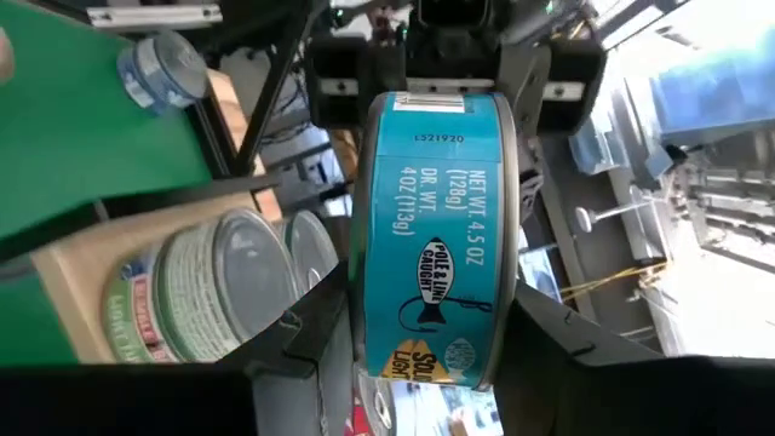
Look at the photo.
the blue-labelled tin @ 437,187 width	34 mm.
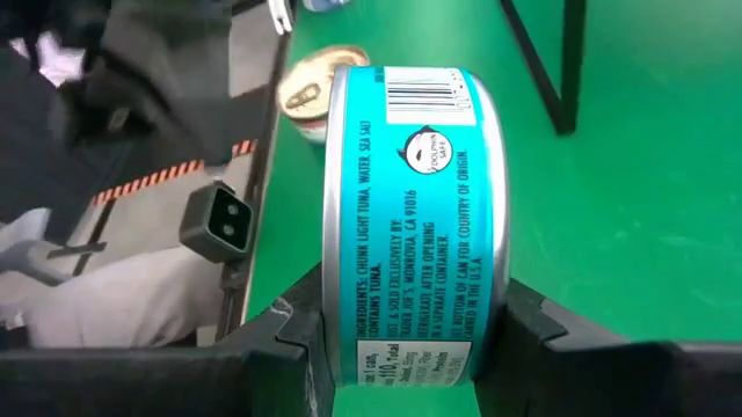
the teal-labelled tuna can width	35 mm.
